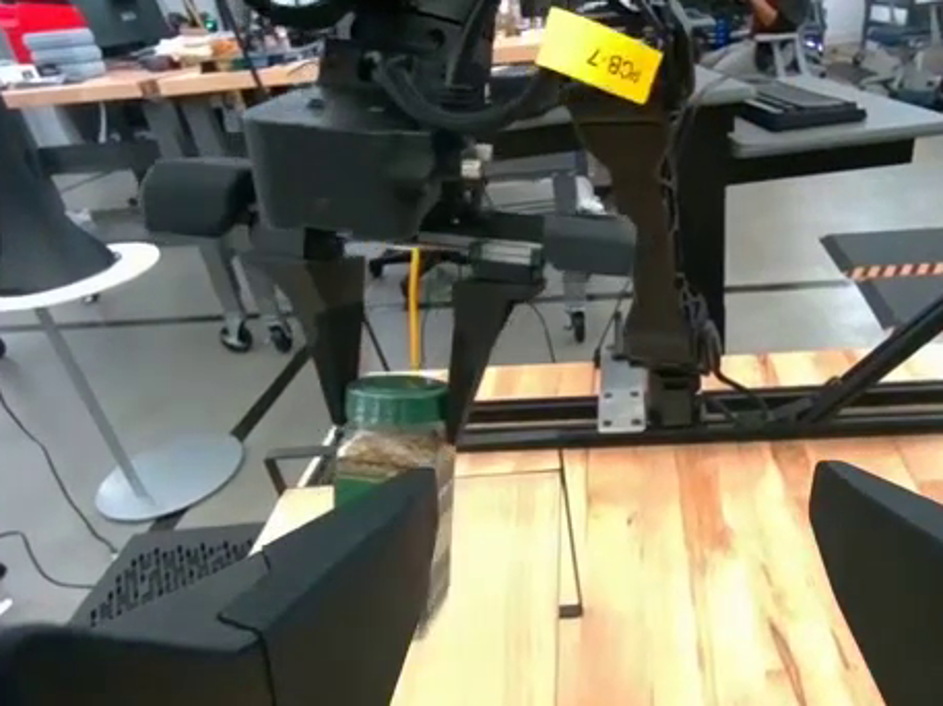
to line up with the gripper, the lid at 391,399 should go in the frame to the right.
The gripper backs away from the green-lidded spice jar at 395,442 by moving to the right.
